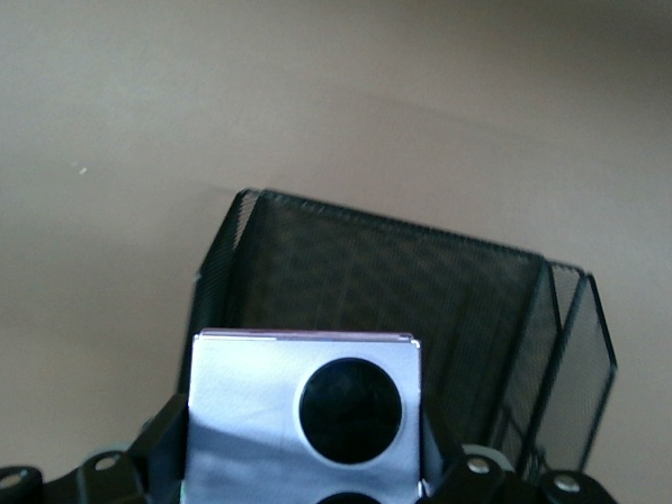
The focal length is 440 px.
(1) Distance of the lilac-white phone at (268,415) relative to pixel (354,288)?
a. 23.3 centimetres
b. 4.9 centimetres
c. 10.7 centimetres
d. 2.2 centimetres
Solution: a.
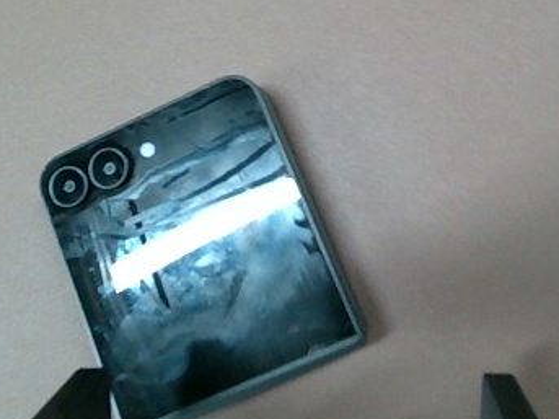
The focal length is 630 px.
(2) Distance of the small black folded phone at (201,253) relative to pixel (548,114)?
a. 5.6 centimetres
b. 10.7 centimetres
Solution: b.
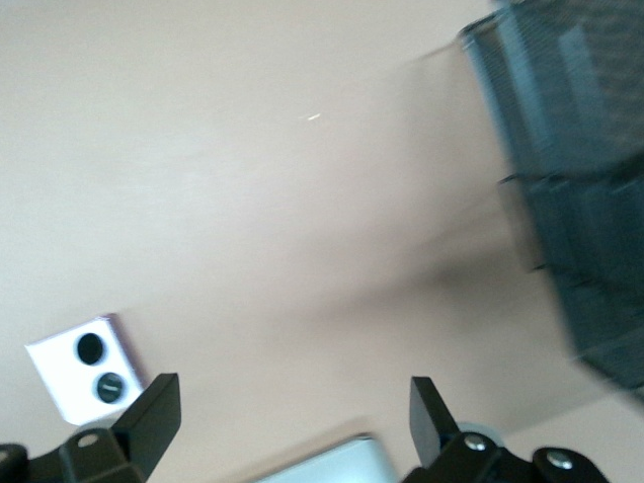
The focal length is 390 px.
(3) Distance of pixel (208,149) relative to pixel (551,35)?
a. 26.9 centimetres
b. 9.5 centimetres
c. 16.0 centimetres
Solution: a.
